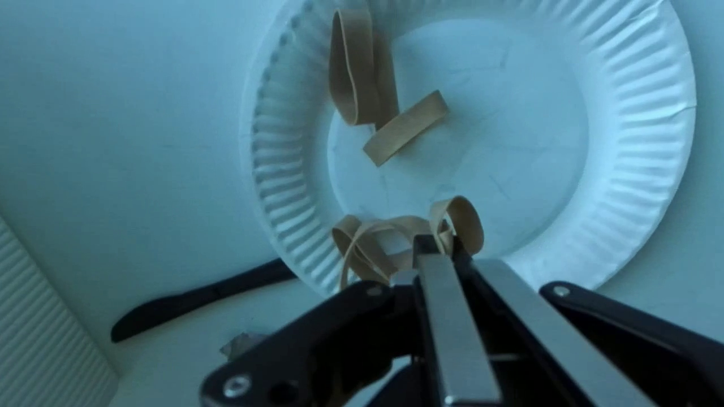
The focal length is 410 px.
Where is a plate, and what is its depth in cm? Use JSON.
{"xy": [561, 74], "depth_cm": 20.7}
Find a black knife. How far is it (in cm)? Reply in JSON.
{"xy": [169, 307], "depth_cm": 28.3}
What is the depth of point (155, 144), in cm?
23.5
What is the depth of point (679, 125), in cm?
20.1
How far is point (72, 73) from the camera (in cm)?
21.9
